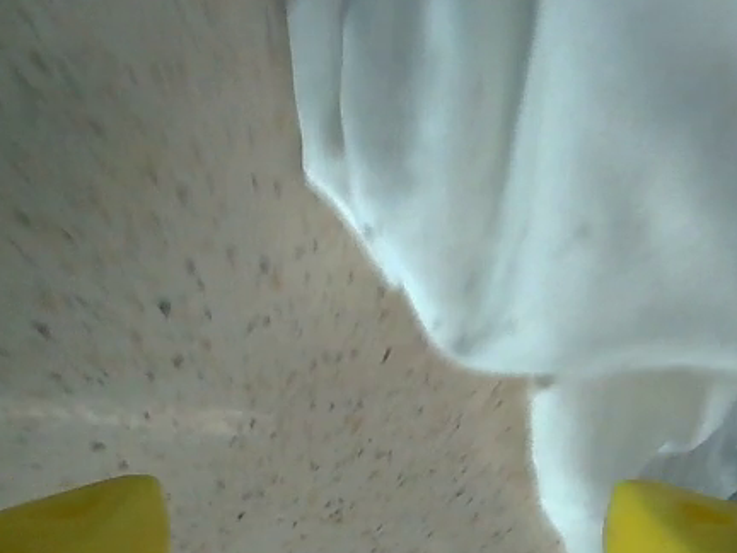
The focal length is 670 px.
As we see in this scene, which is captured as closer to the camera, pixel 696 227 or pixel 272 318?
pixel 696 227

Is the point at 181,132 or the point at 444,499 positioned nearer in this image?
the point at 181,132

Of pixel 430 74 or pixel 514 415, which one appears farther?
pixel 514 415

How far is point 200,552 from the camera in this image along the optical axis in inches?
7.73

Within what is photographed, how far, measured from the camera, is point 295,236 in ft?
0.578

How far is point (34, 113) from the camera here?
0.135m

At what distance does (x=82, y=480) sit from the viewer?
0.555 ft

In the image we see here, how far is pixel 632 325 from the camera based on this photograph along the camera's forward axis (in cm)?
15.6

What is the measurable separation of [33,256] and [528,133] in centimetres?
11.1

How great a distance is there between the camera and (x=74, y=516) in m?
0.078

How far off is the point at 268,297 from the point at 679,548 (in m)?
0.125

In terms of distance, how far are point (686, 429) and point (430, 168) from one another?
181 mm

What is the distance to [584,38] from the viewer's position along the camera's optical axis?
0.134m

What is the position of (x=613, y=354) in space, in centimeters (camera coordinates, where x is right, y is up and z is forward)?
(6.0, -1.9, 16.2)

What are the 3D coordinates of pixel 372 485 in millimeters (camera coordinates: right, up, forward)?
(2, -70, 225)

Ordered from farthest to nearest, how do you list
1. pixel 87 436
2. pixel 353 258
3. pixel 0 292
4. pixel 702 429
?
pixel 702 429 > pixel 353 258 > pixel 87 436 > pixel 0 292

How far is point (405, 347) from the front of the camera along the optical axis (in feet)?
0.691

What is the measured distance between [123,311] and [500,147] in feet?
0.315

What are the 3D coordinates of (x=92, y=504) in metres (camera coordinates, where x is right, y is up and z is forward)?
(-0.034, -0.028, 0.081)

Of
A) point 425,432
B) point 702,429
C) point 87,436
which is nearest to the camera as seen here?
point 87,436

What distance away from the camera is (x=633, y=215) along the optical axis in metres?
0.144

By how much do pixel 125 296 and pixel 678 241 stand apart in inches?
5.04

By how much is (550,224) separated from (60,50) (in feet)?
0.358
